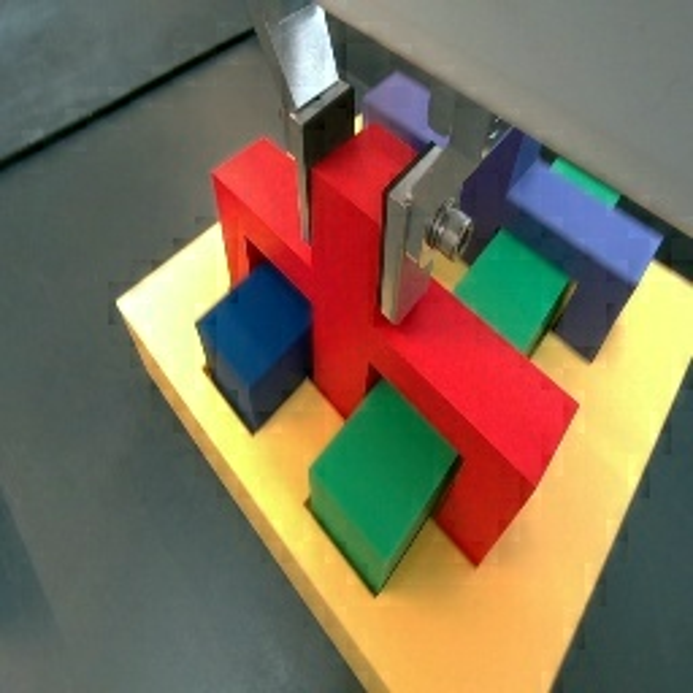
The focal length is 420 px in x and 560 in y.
**How long would a straight line from the point at (664, 537) to the point at (131, 507) be?
a: 29 centimeters b: 13 centimeters c: 62 centimeters d: 6 centimeters**
a: 29 centimeters

**In this picture, how far from the camera is the point at (98, 291)?
a: 19 centimeters b: 30 centimeters c: 12 centimeters**
b: 30 centimeters

**I want to know how far the point at (610, 575) is from the point at (98, 291).
a: 70 centimeters b: 34 centimeters c: 145 centimeters**
b: 34 centimeters

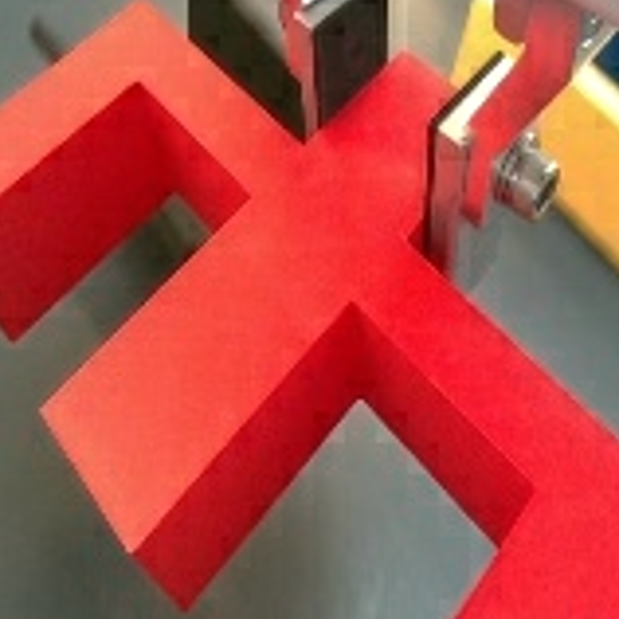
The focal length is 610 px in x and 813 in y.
**How long would a straight line from the point at (440, 131) to the point at (45, 272) be?
a: 11 centimeters b: 8 centimeters**
a: 11 centimeters

**In this picture, how far from the camera is the point at (123, 303)?
a: 26 centimeters b: 19 centimeters c: 51 centimeters d: 36 centimeters**
a: 26 centimeters

**I want to know how far the point at (123, 303) is from the point at (205, 131).
a: 3 centimeters b: 12 centimeters c: 6 centimeters**
b: 12 centimeters

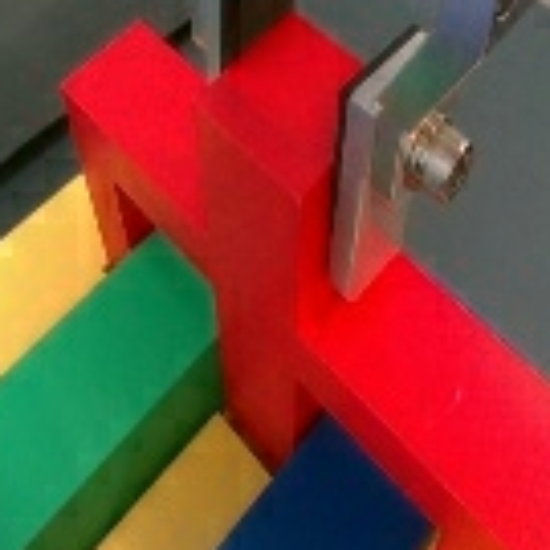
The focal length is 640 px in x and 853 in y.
**How long would a straight line from the point at (454, 543) to the point at (230, 490) be?
a: 8 centimeters b: 4 centimeters**
a: 8 centimeters

**In this picture, how far from the camera is the point at (165, 527)?
a: 10 centimeters b: 19 centimeters**
b: 19 centimeters

**I want to know how far the point at (169, 120) is from the point at (103, 507).
a: 4 centimeters b: 8 centimeters**
b: 8 centimeters

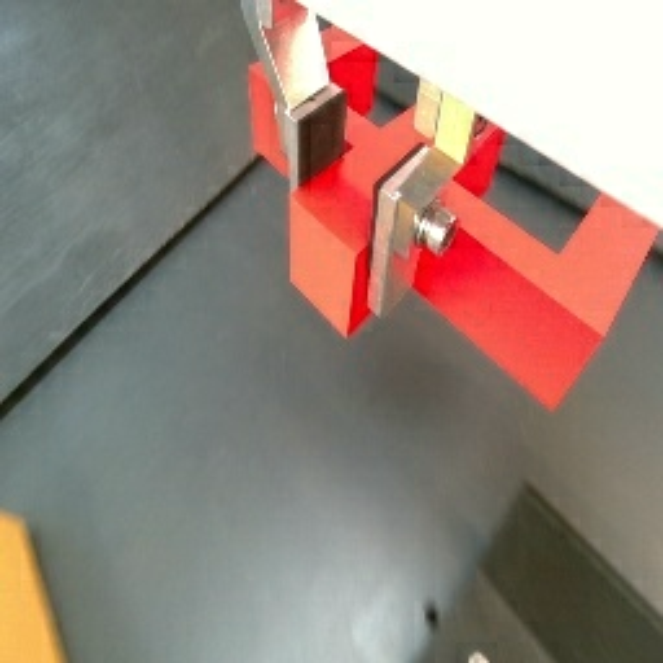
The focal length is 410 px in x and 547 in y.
**How long would a straight line from the point at (265, 81) to the point at (348, 550) be?
a: 33 centimeters b: 9 centimeters c: 17 centimeters**
c: 17 centimeters

**In this picture, how far from the camera is the point at (648, 436)?
a: 44 centimeters b: 20 centimeters**
b: 20 centimeters

**I want to know how far the point at (125, 190) is from the point at (475, 340).
a: 59 centimeters b: 127 centimeters c: 28 centimeters**
c: 28 centimeters

